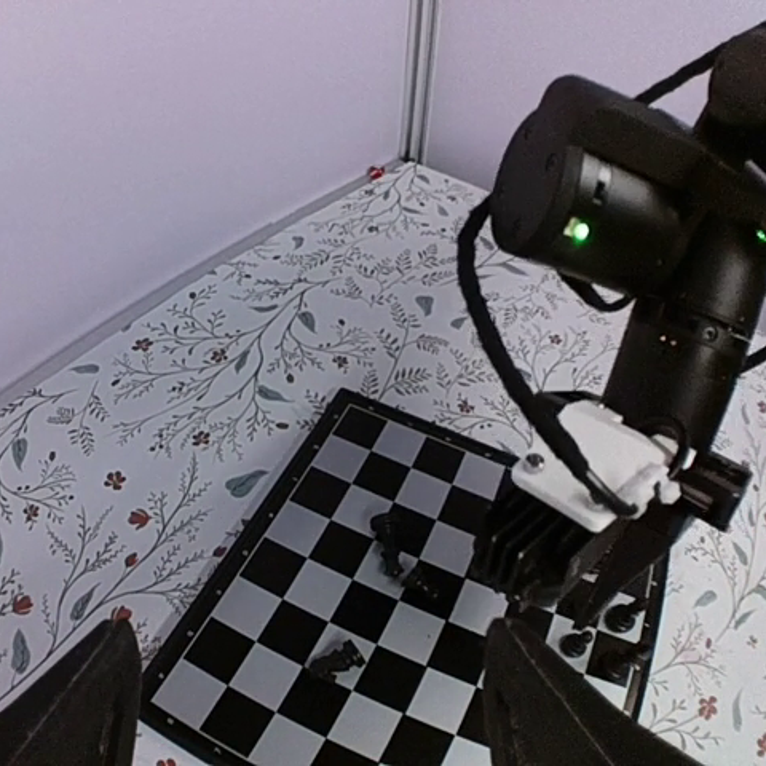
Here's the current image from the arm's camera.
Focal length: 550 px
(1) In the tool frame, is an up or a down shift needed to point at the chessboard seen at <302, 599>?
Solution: down
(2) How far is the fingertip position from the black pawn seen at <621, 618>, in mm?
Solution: ~291 mm
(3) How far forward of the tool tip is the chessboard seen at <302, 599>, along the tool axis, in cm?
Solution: ~16 cm
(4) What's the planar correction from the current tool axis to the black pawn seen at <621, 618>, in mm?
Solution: right by 196 mm, down by 173 mm
